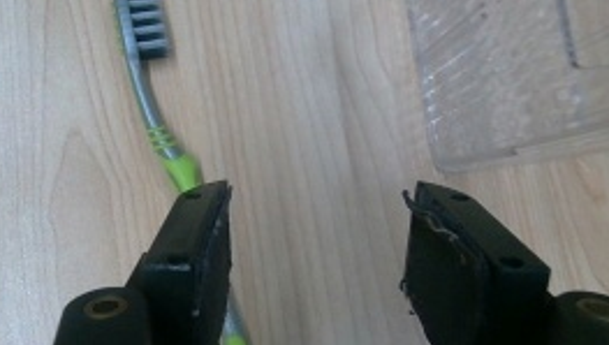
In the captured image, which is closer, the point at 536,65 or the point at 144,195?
the point at 536,65

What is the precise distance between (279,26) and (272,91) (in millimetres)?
28

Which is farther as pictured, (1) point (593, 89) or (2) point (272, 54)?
(2) point (272, 54)

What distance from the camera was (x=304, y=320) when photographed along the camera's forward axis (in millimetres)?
196

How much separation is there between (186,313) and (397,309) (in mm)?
148

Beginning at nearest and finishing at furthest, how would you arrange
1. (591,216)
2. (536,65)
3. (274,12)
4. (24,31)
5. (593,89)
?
1. (593,89)
2. (536,65)
3. (24,31)
4. (274,12)
5. (591,216)

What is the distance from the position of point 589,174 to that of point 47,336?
0.785 feet

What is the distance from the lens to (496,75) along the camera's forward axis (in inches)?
6.73

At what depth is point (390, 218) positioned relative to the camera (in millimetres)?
212

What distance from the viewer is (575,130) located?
14.1 centimetres

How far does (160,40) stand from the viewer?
19.1 centimetres

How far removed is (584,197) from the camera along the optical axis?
236mm

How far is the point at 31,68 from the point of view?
18.5 cm

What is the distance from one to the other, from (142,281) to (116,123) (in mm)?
131

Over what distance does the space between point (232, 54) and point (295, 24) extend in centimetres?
3.0

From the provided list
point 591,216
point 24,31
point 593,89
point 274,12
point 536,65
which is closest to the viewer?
point 593,89

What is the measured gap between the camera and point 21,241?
0.175 metres

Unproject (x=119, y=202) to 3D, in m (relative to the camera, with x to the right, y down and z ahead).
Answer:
(-0.070, 0.011, 0.185)

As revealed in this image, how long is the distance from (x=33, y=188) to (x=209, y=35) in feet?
0.295

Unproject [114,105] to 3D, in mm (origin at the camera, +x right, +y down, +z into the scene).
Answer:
(-73, -26, 191)

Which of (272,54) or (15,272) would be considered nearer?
(15,272)

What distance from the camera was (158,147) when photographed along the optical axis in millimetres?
184

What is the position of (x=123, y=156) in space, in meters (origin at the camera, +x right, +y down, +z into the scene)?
(-0.069, -0.006, 0.189)
